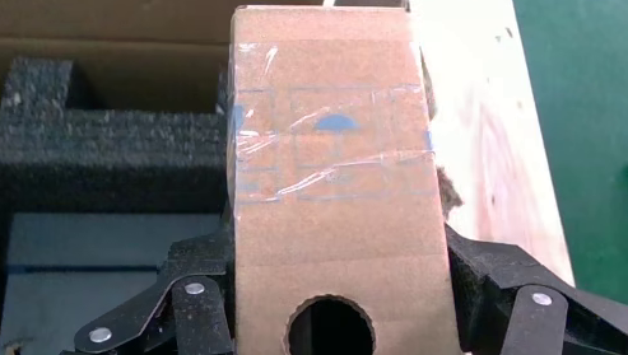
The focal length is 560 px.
Q1. Depth reading at the black foam seen at (54, 149) in centimeters? A rough figure will do. Answer in a sentence.
A1. I'd say 32 cm.

Q2. Tell me how far into the scene the spot at pixel (14, 107) sits, measured from the camera. Measure in centimeters. A rough figure will do. Answer in a sentence.
A2. The spot at pixel (14, 107) sits about 33 cm away.

Q3. distance from camera to the spot at pixel (436, 232) in centimeters? A rough figure will do. Answer in a sentence.
A3. It's about 13 cm away.

Q4. Which has the lower depth value, the spot at pixel (260, 294) or the spot at pixel (92, 45)? Answer in a sentence.
A4. The spot at pixel (260, 294) is closest.

Q5. Could you check which is nearer to the camera, the spot at pixel (80, 172) or the spot at pixel (163, 101)? Answer in a sentence.
A5. The spot at pixel (80, 172) is closer.

